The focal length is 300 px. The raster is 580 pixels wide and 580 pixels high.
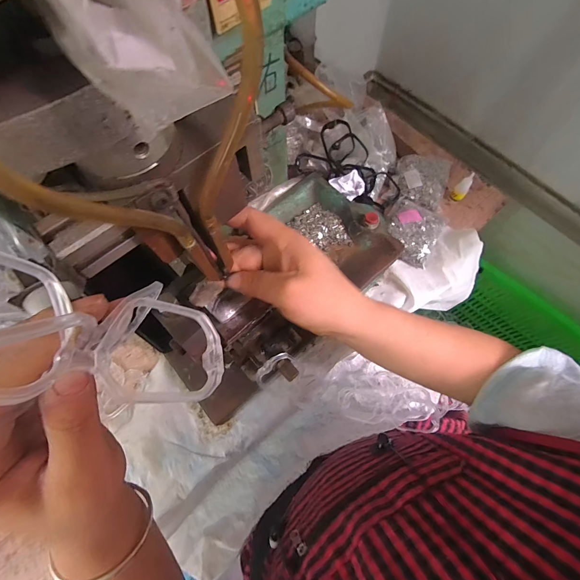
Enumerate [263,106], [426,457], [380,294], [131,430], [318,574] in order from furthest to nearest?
1. [380,294]
2. [131,430]
3. [263,106]
4. [426,457]
5. [318,574]

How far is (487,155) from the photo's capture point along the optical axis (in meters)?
1.45

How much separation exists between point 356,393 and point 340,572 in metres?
0.36

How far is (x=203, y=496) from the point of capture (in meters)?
0.52

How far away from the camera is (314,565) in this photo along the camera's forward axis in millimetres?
245

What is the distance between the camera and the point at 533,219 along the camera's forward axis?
1.53 meters

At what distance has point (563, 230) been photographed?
1424 millimetres

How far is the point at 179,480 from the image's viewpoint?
1.321 feet

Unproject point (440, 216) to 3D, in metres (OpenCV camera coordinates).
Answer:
(0.305, -0.149, 0.596)

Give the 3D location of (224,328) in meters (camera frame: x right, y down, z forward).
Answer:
(-0.063, 0.036, 0.285)

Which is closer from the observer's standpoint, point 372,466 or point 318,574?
point 318,574

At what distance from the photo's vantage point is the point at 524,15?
3.517ft

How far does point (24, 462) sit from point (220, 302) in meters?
0.17

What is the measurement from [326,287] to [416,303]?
345 millimetres

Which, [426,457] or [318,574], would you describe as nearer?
[318,574]

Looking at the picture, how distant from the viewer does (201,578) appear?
392mm

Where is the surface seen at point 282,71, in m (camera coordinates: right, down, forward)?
(-0.008, -0.241, 0.326)

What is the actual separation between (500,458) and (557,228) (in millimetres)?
1735

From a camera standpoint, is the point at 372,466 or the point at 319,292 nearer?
the point at 319,292

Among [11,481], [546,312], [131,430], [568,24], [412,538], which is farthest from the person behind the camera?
[546,312]

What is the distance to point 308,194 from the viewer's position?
19.98 inches

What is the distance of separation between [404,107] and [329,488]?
1.66 metres

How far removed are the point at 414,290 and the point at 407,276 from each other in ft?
0.09
